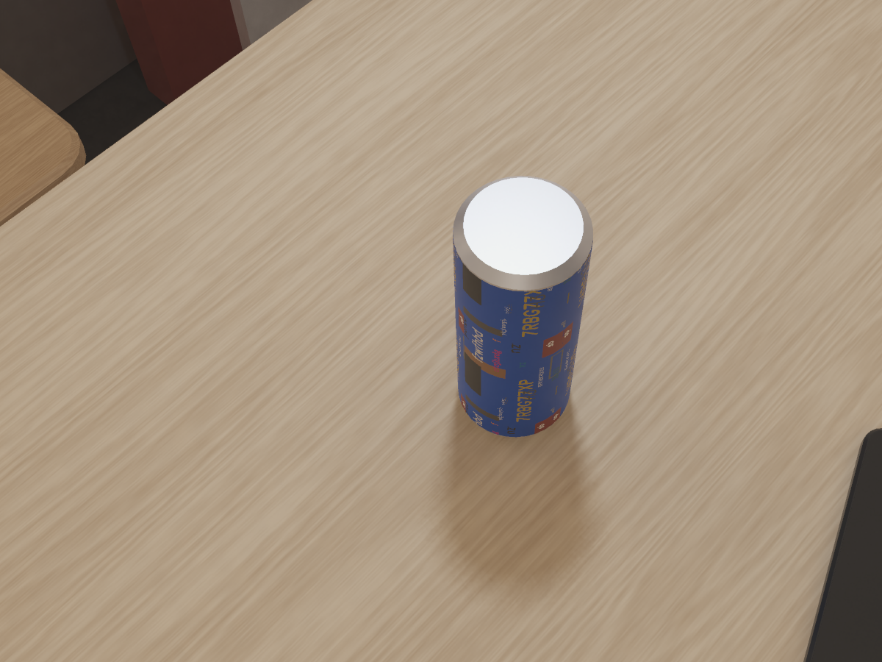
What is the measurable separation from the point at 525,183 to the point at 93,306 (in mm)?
254

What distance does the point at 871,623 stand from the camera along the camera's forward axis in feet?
1.513

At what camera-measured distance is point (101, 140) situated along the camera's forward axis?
5.332 ft

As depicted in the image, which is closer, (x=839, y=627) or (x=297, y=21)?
(x=839, y=627)

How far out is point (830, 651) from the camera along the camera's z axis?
17.95 inches

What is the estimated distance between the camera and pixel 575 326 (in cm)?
45.2

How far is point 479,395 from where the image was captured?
49.0 cm

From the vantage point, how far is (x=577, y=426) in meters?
0.520

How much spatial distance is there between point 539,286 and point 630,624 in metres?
0.162

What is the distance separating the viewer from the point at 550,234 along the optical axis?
41.3 centimetres

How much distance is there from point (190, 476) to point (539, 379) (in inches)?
6.71

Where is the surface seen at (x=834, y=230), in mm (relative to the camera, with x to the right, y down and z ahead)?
(203, -52, 573)

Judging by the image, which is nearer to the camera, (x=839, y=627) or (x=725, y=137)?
(x=839, y=627)

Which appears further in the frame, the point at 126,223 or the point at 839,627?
the point at 126,223

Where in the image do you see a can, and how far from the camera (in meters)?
[519, 301], 0.413 meters

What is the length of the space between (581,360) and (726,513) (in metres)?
0.099

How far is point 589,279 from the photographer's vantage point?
1.845ft

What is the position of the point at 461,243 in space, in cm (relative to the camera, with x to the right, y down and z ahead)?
(0.8, -3.3, 41.5)
